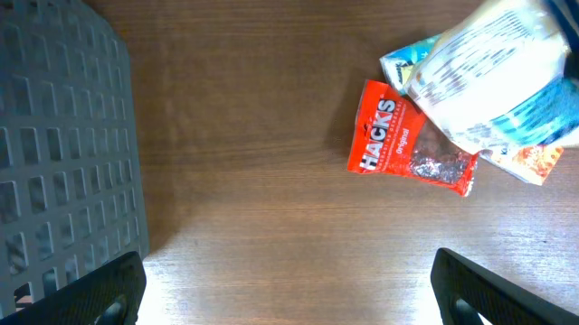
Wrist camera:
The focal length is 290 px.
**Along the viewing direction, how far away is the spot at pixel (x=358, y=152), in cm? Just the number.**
36.7

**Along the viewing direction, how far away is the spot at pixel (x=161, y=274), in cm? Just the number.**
42.2

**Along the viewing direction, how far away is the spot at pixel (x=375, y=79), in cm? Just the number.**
38.1

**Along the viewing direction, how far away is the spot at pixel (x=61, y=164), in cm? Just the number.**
24.2

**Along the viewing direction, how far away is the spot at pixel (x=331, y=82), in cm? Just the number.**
38.4

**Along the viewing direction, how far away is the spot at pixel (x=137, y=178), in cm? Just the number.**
39.2

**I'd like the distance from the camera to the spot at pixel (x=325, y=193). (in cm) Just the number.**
39.9

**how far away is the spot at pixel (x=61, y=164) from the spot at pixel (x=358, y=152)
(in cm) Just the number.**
30.3

